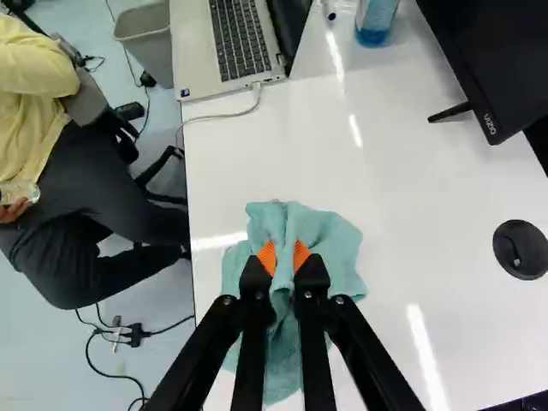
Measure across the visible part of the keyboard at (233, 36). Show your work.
Actual span: about 10.1 cm
Edges: (214, 41), (261, 30)
Span in pixels = sqrt((261 - 214)^2 + (41 - 30)^2) = 48 px
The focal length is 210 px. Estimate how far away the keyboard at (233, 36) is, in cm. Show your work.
Distance = focal length * actual span / span in pixels = 210 * 10.1 / 48 = 44.2 cm
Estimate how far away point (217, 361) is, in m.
0.11
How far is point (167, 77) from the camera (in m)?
1.34
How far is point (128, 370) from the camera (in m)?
1.01
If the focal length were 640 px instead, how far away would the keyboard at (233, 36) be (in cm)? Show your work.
Distance = focal length * actual span / span in pixels = 640 * 10.1 / 48 = 134.7 cm
